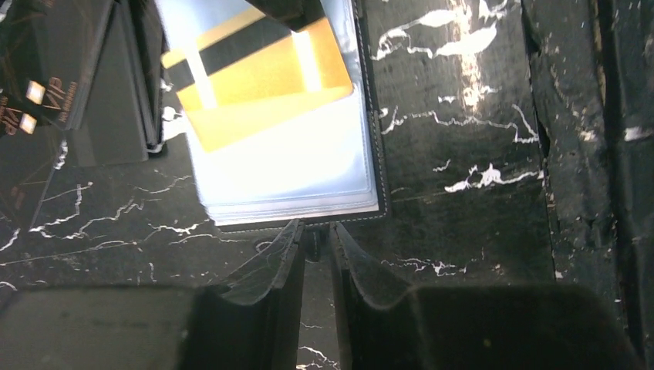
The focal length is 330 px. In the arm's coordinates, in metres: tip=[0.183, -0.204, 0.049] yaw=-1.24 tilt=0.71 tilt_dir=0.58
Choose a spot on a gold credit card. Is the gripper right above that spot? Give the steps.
Gold credit card: at (257, 72)
Spot straight below the gripper: (325, 213)
Offset right in the image: about -0.033 m
Offset up in the image: about 0.070 m
Image right, in the arm's axes = (cos(yaw), sin(yaw)) = (cos(-1.24), sin(-1.24)) = (0.325, -0.946)
Image up, in the arm's axes = (-sin(yaw), cos(yaw)) = (0.946, 0.325)
Move = offset right * image right + offset up * image up = -0.033 * (0.325, -0.946) + 0.070 * (0.946, 0.325) = (0.055, 0.054) m
Goal = tip + move = (0.183, -0.204) + (0.055, 0.054) = (0.238, -0.150) m
Distance to move = sqrt(0.055^2 + 0.054^2) = 0.077 m
Lined up (within 0.02 m)? 0.077 >= 0.02, so no
